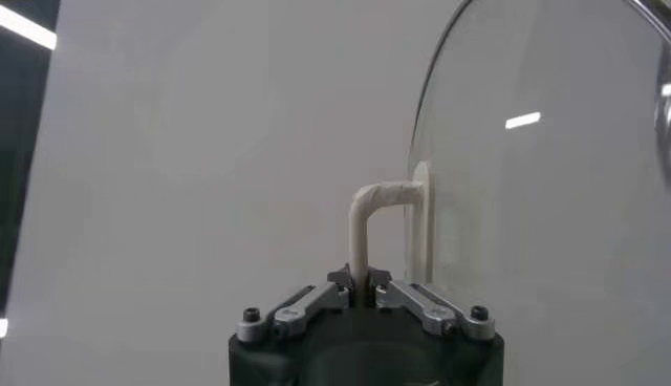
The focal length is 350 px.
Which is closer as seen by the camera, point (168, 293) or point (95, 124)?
point (168, 293)

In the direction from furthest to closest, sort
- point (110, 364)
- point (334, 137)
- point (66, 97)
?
point (66, 97) → point (110, 364) → point (334, 137)

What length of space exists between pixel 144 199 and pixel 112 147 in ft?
0.48

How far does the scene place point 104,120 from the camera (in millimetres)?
716

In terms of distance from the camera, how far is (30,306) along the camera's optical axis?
0.72m

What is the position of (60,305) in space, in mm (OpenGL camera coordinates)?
(-565, -226, -695)

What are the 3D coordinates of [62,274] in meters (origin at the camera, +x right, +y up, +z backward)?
(-0.568, -0.165, -0.704)

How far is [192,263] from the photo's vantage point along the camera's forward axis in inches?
23.28

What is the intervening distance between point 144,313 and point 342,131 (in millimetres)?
485

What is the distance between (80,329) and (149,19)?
638 mm

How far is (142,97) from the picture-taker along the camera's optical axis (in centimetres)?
68.7

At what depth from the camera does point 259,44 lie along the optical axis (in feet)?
1.99

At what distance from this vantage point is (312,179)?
21.10 inches

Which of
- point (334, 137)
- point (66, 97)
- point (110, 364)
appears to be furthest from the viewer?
point (66, 97)

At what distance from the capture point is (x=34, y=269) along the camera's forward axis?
2.413 feet

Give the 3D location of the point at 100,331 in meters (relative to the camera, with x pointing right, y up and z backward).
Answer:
(-0.454, -0.262, -0.652)

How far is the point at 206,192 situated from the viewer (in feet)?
1.96

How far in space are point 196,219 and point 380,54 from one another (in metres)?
0.41

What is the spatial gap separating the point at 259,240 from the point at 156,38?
18.97 inches

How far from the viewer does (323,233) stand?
0.52 meters

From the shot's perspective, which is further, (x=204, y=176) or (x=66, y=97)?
(x=66, y=97)

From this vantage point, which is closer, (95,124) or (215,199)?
(215,199)

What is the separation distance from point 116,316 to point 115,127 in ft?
1.22
